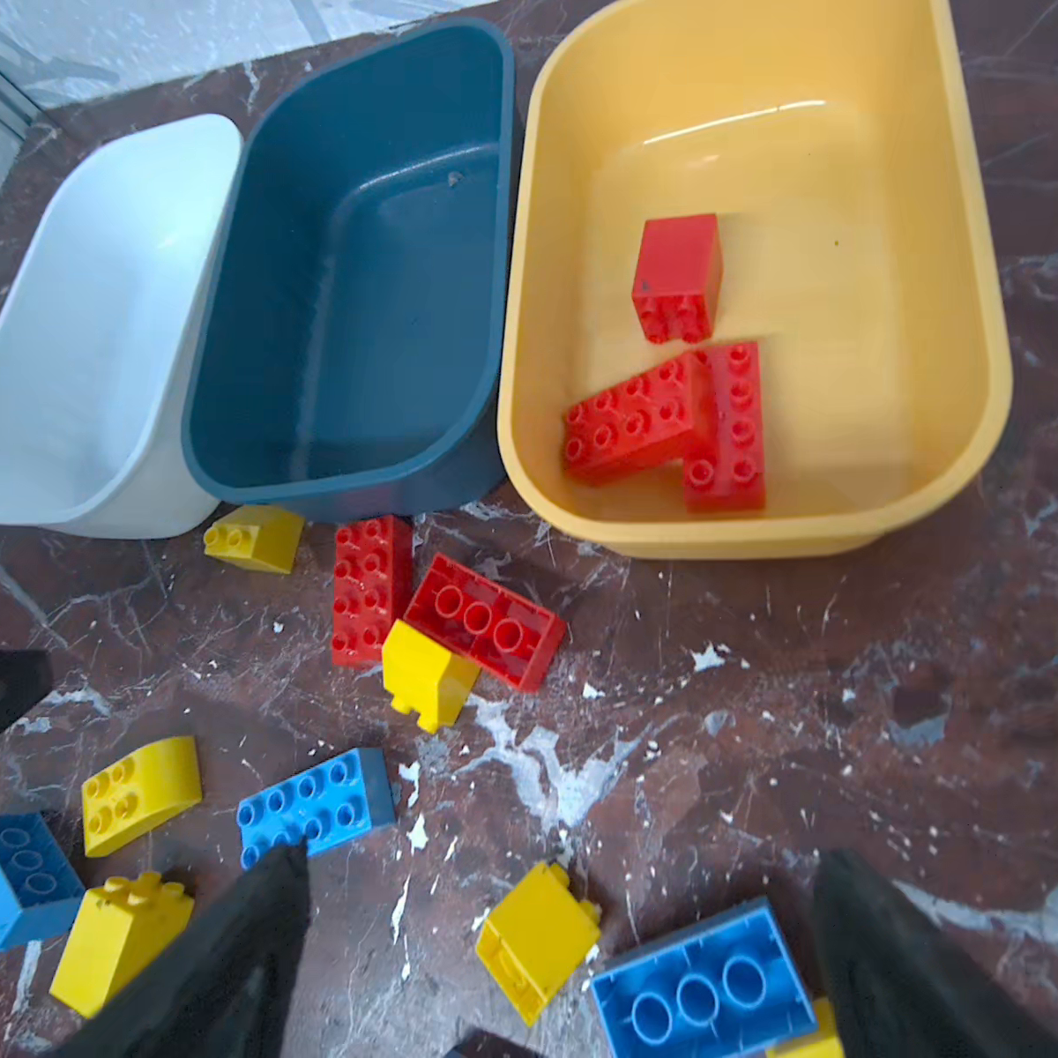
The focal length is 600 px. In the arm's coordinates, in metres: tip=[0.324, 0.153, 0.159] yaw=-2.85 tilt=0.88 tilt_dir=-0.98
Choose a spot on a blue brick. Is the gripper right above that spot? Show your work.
Blue brick: at (698, 984)
Going straight down, the gripper lands at: (676, 816)
Gap right in the image ≈ 0.006 m
Gap up in the image ≈ -0.047 m
Image right, in the arm's axes = (cos(yaw), sin(yaw)) = (cos(-2.85), sin(-2.85)) = (-0.958, -0.287)
Image up, in the arm's axes = (-sin(yaw), cos(yaw)) = (0.287, -0.958)
Move = gap right · image right + gap up · image up = 0.006 · (-0.958, -0.287) + (-0.047) · (0.287, -0.958) = (-0.019, 0.043) m
Target = tip + move = (0.324, 0.153) + (-0.019, 0.043) = (0.305, 0.196) m
Length of the move = √((-0.019)² + 0.043²) = 0.047 m
Lined up (within 0.02 m)? 0.047 ≥ 0.02, so no
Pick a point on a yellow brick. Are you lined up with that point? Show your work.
Yellow brick: at (540, 924)
Going straight down, the gripper lands at: (676, 816)
Gap right in the image ≈ -0.046 m
Gap up in the image ≈ -0.032 m
Image right, in the arm's axes = (cos(yaw), sin(yaw)) = (cos(-2.85), sin(-2.85)) = (-0.958, -0.287)
Image up, in the arm's axes = (-sin(yaw), cos(yaw)) = (0.287, -0.958)
Move = gap right · image right + gap up · image up = -0.046 · (-0.958, -0.287) + (-0.032) · (0.287, -0.958) = (0.035, 0.044) m
Target = tip + move = (0.324, 0.153) + (0.035, 0.044) = (0.359, 0.197) m
Length of the move = √(0.035² + 0.044²) = 0.056 m
Lined up (within 0.02 m)? 0.056 ≥ 0.02, so no
